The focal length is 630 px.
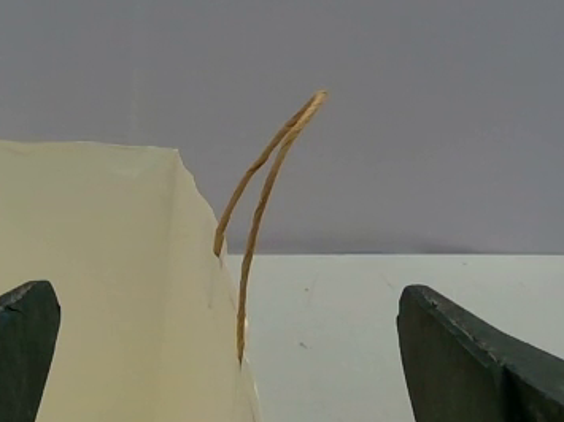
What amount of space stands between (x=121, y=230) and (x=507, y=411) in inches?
13.09

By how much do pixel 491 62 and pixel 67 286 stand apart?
561 mm

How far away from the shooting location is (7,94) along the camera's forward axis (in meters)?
0.638

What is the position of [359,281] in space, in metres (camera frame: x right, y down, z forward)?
(0.099, 0.091, 0.805)

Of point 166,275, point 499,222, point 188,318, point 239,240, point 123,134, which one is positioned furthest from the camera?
point 499,222

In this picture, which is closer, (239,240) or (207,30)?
(207,30)

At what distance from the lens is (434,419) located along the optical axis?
4.78 inches

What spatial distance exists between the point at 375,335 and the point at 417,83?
0.973ft

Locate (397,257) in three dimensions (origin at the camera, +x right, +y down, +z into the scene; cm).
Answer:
(15.8, 6.5, 86.6)

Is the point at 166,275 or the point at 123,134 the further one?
the point at 123,134

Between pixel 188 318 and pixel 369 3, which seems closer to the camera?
pixel 188 318

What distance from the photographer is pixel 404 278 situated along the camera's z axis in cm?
82.7

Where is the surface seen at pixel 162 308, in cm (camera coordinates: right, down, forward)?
(-8.3, 6.8, 42.7)

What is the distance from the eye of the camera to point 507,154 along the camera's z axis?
82.5 cm

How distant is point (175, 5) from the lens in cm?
62.9

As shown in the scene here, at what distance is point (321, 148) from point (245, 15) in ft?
0.616

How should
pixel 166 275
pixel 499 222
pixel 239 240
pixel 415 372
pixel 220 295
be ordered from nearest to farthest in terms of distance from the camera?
pixel 415 372 → pixel 220 295 → pixel 166 275 → pixel 239 240 → pixel 499 222

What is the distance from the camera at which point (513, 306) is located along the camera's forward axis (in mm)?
809

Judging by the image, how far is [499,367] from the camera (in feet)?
0.306

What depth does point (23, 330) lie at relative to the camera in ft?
0.405

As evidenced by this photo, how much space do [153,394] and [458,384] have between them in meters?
0.404

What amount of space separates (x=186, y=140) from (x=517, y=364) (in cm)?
64.4

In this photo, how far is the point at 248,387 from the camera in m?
0.237
